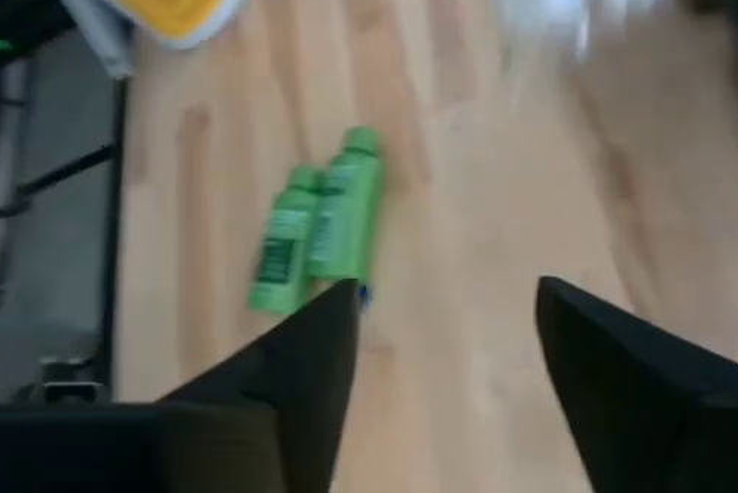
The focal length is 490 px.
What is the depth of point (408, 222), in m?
0.305
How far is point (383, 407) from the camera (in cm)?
27.6
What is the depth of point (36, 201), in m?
2.016
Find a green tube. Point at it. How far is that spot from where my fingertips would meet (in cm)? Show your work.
Where the fingertips would meet: pixel (458, 306), depth ≈ 10.9 cm
Green tube: pixel (280, 286), depth ≈ 29.5 cm
Ahead = object depth − fingertip depth = 29.5 − 10.9 = 18.6 cm
Right of the fingertips ≈ -9.0 cm
Down from the fingertips ≈ 2.0 cm
Total distance = √(ahead² + right² + down²) = √(18.6² + (-9.0)² + 2.0²) = 20.8 cm
